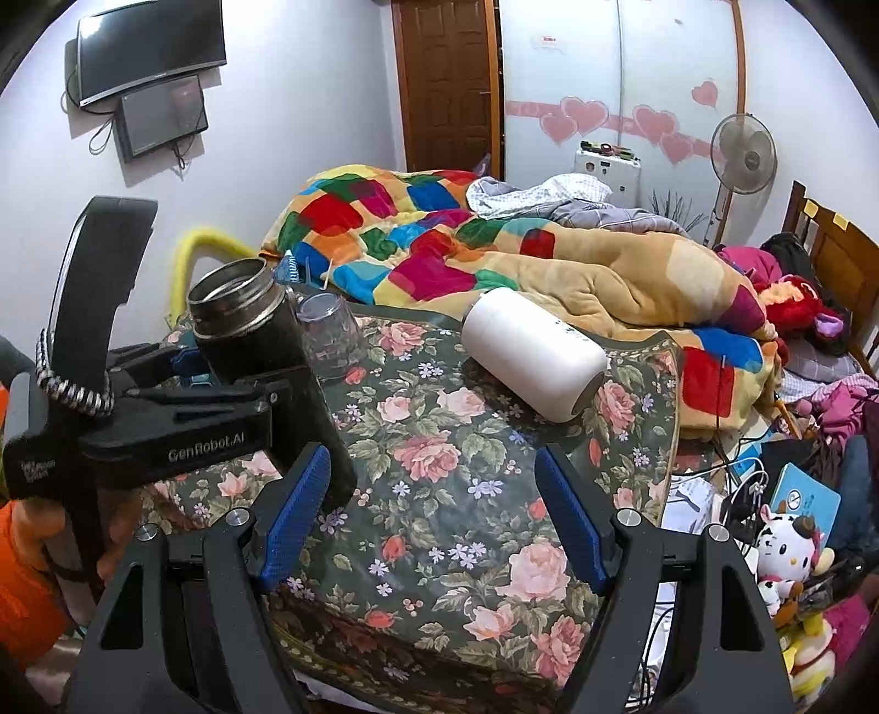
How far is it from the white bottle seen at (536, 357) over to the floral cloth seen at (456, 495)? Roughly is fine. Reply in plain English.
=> From the white bottle seen at (536, 357) to the floral cloth seen at (456, 495) it is 13 centimeters.
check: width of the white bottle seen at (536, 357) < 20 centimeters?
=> Yep
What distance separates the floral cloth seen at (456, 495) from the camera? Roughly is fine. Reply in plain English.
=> The depth of the floral cloth seen at (456, 495) is 27 centimeters.
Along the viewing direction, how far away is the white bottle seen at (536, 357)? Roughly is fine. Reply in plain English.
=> The distance between the lens and the white bottle seen at (536, 357) is 27 centimeters.
